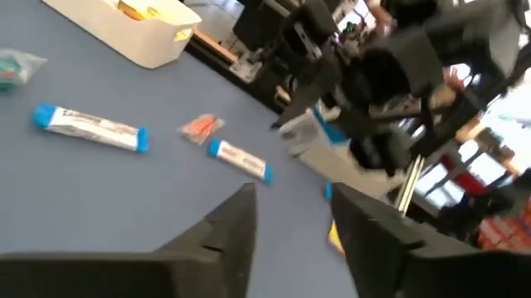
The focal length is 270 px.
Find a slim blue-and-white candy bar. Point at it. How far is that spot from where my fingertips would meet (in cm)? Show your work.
Where the fingertips would meet: at (292, 198), depth ≈ 11.0 cm
Slim blue-and-white candy bar: at (69, 122), depth ≈ 23.3 cm
Ahead = object depth - fingertip depth = 23.3 - 11.0 = 12.3 cm
Right of the fingertips ≈ -18.4 cm
Down from the fingertips ≈ -4.4 cm
Distance = √(ahead² + right² + down²) = √(12.3² + (-18.4)² + (-4.4)²) = 22.6 cm
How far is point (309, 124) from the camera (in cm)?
23.7
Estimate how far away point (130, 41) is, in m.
0.371
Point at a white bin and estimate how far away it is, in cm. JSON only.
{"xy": [144, 40], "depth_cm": 36.9}
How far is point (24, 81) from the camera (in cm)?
24.6
